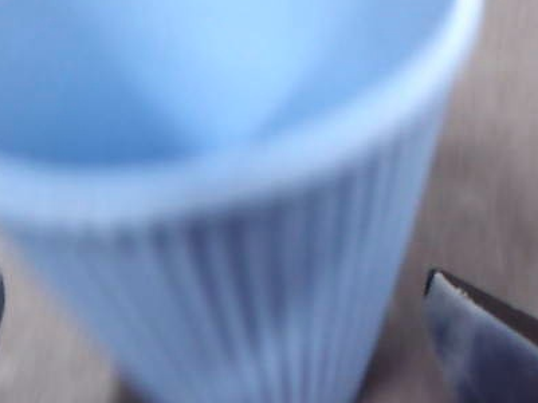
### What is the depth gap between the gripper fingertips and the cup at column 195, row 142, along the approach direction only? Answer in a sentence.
Projected onto the approach axis, the distance from the fingertips to the cup at column 195, row 142 comes to 2.4 centimeters.

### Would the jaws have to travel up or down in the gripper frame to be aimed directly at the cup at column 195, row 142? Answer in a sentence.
To aim directly at the cup at column 195, row 142, the end effector must shift, in its own frame, up.

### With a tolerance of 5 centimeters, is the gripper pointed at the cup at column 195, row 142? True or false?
true

